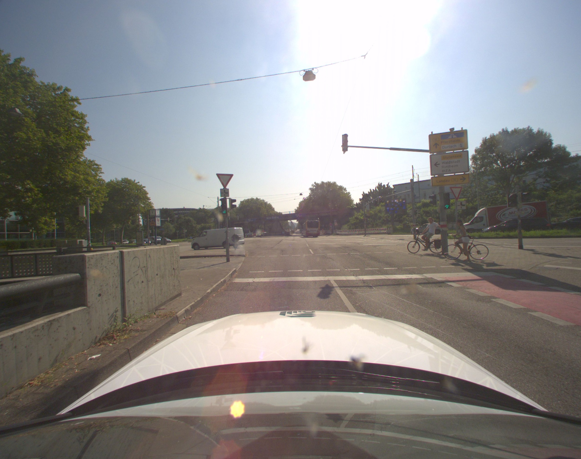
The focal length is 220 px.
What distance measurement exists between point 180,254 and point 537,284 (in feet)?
27.9

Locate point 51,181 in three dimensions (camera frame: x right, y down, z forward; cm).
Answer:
(-2058, -386, 1840)

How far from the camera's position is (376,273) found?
7.10m

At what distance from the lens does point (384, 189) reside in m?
68.0

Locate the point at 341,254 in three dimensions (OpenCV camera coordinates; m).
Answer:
(2.74, 1.51, 12.69)

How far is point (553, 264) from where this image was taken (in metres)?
7.64

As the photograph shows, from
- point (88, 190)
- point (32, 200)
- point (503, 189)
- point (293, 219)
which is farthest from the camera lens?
point (293, 219)

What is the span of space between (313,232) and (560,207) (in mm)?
35789

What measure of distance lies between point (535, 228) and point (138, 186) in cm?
6976

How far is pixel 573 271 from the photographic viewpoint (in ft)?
21.5

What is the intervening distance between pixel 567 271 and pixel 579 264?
2061 mm

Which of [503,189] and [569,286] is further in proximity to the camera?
[503,189]

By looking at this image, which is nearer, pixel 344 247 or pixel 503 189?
pixel 344 247

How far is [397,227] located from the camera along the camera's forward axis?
133 feet

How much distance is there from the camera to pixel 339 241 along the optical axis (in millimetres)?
23905

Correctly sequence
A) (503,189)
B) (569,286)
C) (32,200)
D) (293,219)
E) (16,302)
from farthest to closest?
(293,219) → (503,189) → (32,200) → (16,302) → (569,286)

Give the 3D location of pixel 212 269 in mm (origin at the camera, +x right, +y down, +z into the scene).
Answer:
(-3036, 1484, 8022)

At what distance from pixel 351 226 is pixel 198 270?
142ft

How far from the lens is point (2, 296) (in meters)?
5.72

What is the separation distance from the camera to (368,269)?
25.8 ft

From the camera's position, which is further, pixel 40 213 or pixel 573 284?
pixel 40 213

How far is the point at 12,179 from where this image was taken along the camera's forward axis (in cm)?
1546

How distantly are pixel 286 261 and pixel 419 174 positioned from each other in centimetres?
825
